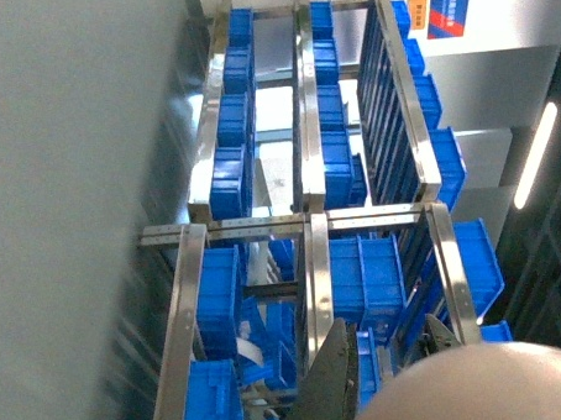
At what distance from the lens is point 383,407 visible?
0.07 m

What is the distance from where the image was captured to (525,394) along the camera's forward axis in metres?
0.07

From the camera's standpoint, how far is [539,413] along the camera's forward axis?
0.06 meters

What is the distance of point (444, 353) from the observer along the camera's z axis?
0.08 meters

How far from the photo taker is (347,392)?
0.08m

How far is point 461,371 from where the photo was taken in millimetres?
72
